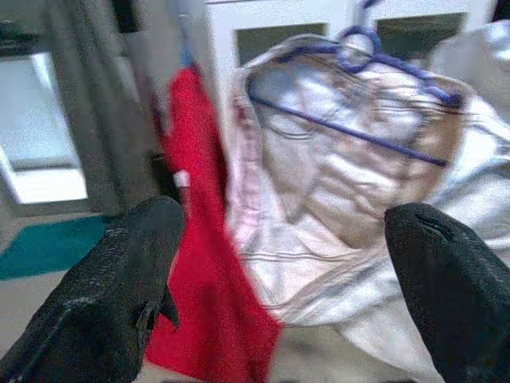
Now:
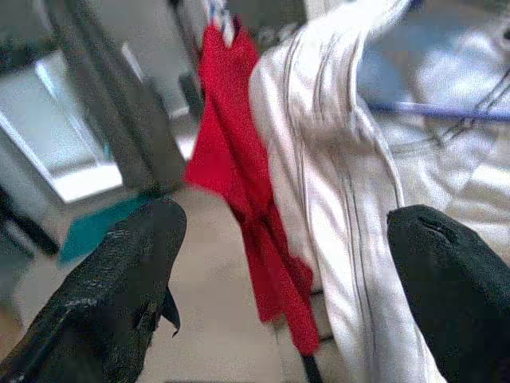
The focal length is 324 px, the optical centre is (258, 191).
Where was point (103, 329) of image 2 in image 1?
on the gripper
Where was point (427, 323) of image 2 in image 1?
on the gripper
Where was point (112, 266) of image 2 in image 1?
on the gripper
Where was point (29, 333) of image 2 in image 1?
on the gripper
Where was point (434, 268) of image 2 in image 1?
on the gripper
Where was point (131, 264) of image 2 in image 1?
on the gripper
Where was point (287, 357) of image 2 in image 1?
out of view
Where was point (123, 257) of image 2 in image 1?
on the gripper
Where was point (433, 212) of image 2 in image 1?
on the gripper
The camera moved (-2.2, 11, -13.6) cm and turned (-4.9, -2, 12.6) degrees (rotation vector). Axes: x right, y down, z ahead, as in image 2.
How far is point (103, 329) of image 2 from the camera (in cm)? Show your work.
In image 1: it moves with the camera, so can't triangulate
Depth by eye ≈ 6.0 cm
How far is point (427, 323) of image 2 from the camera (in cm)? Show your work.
In image 1: it moves with the camera, so can't triangulate
Depth by eye ≈ 7.9 cm
